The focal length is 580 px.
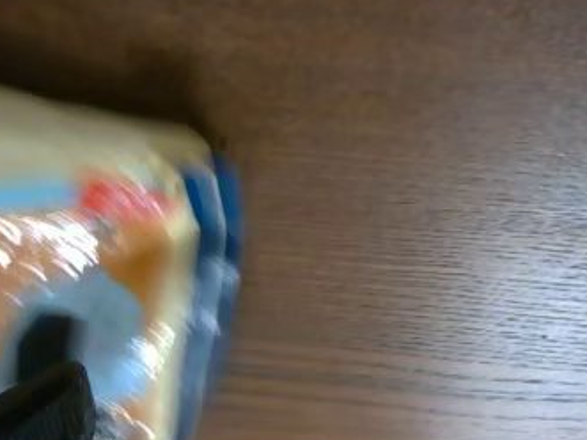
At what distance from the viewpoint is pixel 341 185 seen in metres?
0.17

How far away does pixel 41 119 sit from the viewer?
0.15 metres

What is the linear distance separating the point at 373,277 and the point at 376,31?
0.08 metres

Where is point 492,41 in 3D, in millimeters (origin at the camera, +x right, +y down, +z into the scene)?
(54, -48, 147)

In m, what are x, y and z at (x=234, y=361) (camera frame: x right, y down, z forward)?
(-0.020, 0.051, 0.218)

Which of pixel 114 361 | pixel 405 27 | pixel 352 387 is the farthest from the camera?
pixel 352 387

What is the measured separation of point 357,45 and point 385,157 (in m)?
0.03

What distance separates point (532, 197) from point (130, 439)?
0.14 metres

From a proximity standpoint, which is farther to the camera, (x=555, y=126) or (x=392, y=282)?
(x=392, y=282)

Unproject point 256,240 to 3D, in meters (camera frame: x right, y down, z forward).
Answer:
(-0.011, 0.006, 0.189)

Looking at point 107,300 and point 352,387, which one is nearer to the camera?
point 107,300

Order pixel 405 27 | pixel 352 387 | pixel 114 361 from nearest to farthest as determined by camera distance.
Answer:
1. pixel 405 27
2. pixel 114 361
3. pixel 352 387

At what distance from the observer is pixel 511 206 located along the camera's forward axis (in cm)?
17.2

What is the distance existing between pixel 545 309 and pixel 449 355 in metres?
0.04

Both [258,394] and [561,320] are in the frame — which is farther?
[258,394]

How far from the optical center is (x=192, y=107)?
16.8 centimetres

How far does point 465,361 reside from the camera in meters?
0.21

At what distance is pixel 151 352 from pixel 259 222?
4.9cm

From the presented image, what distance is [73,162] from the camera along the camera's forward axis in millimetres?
148

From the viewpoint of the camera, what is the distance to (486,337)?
0.653ft

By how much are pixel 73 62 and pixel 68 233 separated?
0.158 feet

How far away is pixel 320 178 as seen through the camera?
175 mm

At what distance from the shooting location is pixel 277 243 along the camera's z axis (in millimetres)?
189
